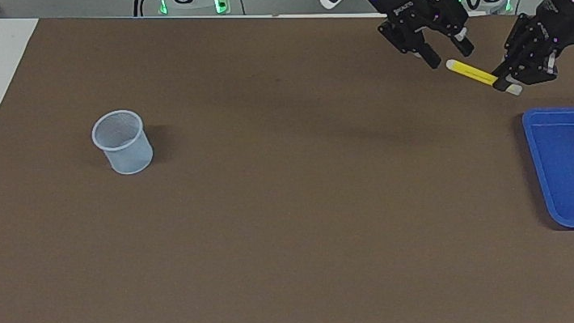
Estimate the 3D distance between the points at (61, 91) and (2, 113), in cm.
12.1
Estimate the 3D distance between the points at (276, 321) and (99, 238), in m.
0.363
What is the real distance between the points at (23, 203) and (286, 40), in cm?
63.7
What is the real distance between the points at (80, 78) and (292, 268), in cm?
65.2
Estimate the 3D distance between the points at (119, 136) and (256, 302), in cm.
43.7
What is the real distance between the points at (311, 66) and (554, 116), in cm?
54.1
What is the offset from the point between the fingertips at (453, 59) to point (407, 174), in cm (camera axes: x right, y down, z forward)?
-3.5, 20.2, 25.4
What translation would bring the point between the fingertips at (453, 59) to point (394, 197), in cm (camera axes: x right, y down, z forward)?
-6.2, 24.4, 22.5
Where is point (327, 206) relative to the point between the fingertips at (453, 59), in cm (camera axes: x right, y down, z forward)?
-19.2, 25.7, 21.1
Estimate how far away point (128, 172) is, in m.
0.973
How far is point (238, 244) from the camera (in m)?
0.900
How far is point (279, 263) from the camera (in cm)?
88.1
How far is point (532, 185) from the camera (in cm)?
97.1
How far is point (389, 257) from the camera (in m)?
0.893
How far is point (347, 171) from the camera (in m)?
0.990
